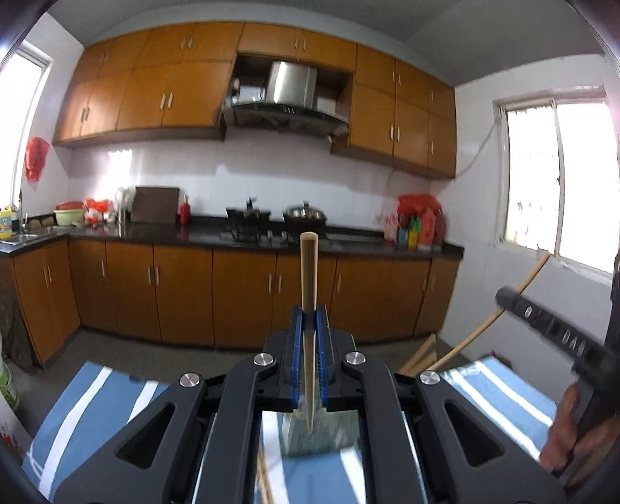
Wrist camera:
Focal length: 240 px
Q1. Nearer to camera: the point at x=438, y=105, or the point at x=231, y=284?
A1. point at x=231, y=284

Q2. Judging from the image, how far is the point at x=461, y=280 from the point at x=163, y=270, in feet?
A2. 7.4

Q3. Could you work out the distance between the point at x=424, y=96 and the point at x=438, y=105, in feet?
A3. 0.6

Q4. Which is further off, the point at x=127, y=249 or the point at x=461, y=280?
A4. point at x=461, y=280

